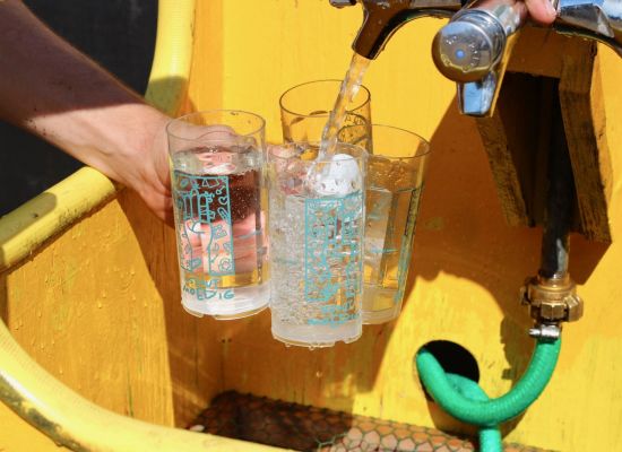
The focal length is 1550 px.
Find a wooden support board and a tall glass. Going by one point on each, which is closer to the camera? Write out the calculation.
Wooden support board: at (534, 128), depth ≈ 119.0 cm
Tall glass: at (221, 211), depth ≈ 104.2 cm
Compare the depths: 104.2 < 119.0
Closer to the camera: tall glass
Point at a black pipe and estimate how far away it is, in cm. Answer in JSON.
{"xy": [558, 203], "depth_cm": 120.2}
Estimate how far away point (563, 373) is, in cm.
131.2
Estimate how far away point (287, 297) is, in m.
1.049
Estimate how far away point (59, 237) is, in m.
1.117
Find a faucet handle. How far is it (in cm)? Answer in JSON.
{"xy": [468, 46], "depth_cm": 91.1}
